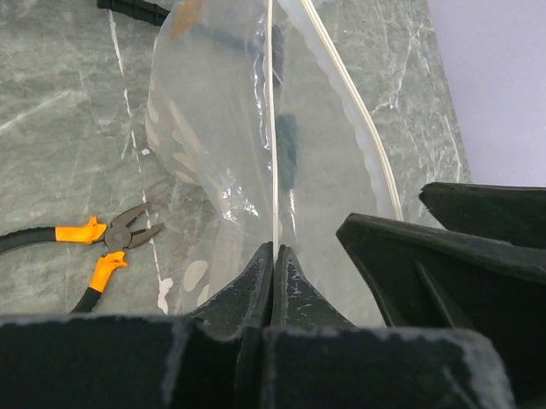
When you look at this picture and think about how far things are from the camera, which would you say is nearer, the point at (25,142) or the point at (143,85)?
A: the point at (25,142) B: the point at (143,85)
A

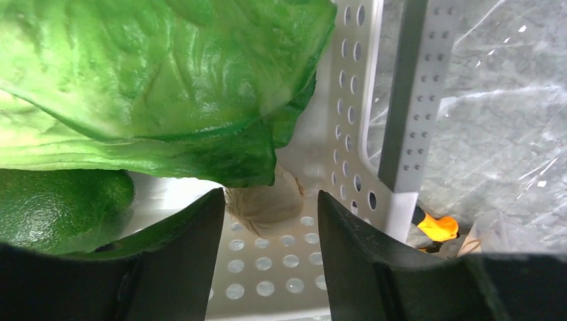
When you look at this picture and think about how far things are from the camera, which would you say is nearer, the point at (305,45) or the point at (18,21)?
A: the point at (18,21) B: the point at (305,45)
A

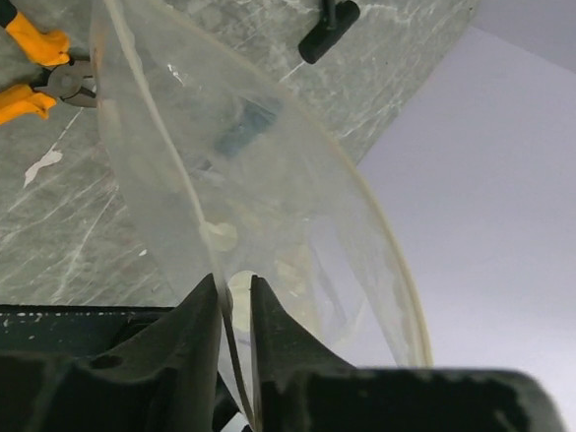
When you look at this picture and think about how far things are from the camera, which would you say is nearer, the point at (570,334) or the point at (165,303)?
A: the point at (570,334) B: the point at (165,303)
B

